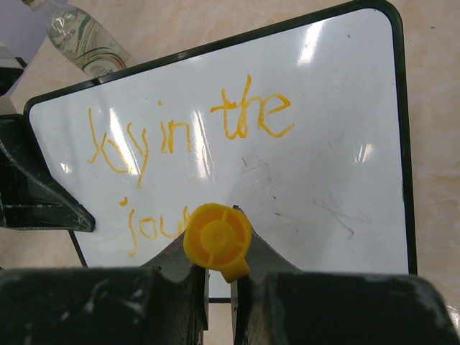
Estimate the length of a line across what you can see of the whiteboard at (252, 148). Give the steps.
Actual size ≈ 28.8 cm
Edge pixels: (45, 160), (399, 140)
Size in the image = √((399 − 45)² + (160 − 140)²) = 355 px
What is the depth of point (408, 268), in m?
0.199
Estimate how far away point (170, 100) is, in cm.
20.9
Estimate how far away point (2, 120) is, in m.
0.244
